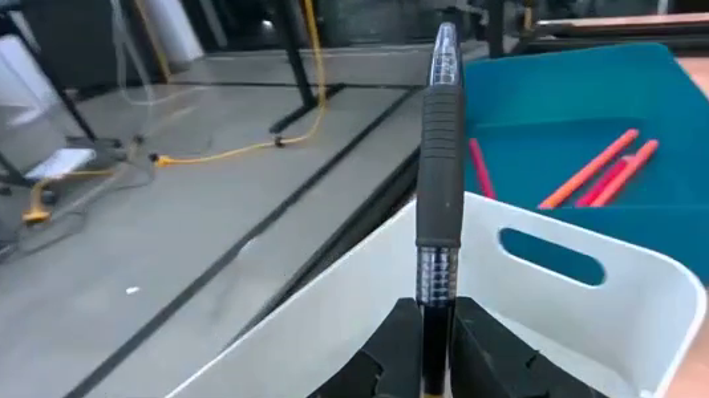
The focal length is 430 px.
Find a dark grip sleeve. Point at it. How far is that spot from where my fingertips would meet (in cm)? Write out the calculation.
Where the fingertips would meet: at (435, 318), depth ≈ 11.0 cm
Dark grip sleeve: at (442, 126), depth ≈ 9.3 cm
Forward = object depth − fingertip depth = 9.3 − 11.0 = -1.7 cm
Right of the fingertips ≈ 0.0 cm
Down from the fingertips ≈ -4.4 cm
Total distance = √(forward² + right² + down²) = √((-1.7)² + 0.0² + (-4.4)²) = 4.7 cm
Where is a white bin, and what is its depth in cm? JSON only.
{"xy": [614, 329], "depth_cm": 20.7}
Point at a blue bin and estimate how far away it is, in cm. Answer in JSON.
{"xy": [555, 104], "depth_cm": 42.9}
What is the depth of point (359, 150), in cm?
228.9
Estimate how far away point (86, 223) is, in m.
2.208
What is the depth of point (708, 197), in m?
0.287
